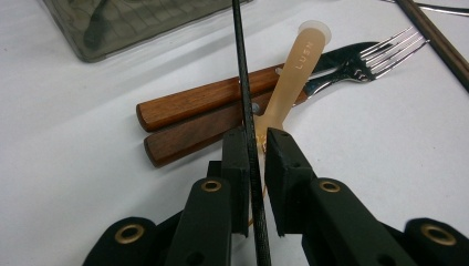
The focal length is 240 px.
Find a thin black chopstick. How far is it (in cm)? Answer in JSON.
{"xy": [243, 83], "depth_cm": 13.4}
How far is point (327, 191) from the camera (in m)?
0.07
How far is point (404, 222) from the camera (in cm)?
12.7
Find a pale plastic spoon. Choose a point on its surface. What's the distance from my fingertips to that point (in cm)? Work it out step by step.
Where the fingertips would meet: at (254, 148), depth ≈ 11.4 cm
Pale plastic spoon: at (296, 71), depth ≈ 12.5 cm
Ahead = object depth − fingertip depth = 12.5 − 11.4 = 1.1 cm
Right of the fingertips ≈ 2.3 cm
Down from the fingertips ≈ -3.9 cm
Total distance = √(ahead² + right² + down²) = √(1.1² + 2.3² + (-3.9)²) = 4.7 cm
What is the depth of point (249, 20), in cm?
19.1
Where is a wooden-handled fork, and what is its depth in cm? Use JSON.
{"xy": [354, 67], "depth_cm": 17.4}
